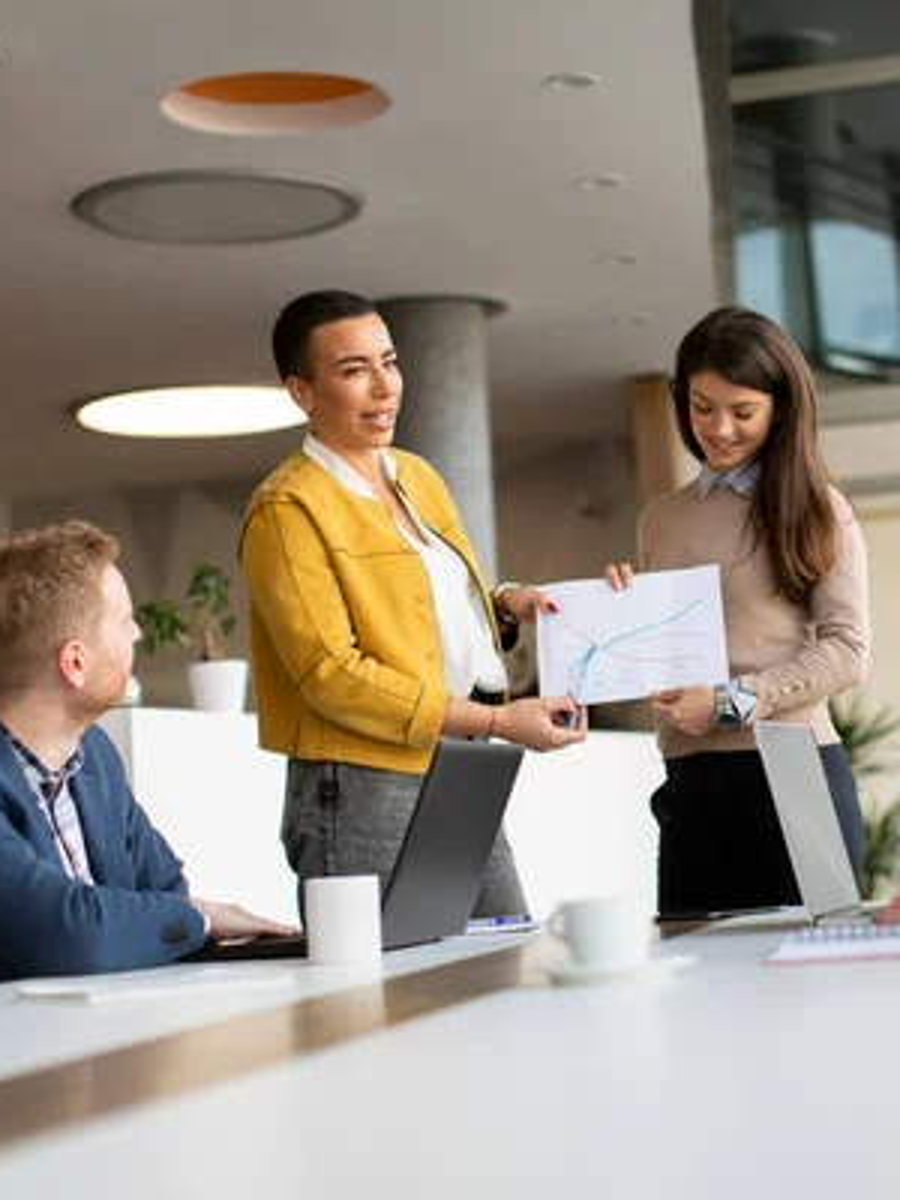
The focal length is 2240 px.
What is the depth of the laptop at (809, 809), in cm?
271.3
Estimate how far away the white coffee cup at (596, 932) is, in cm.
199.2
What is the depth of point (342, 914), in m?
2.38
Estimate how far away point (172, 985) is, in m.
2.15
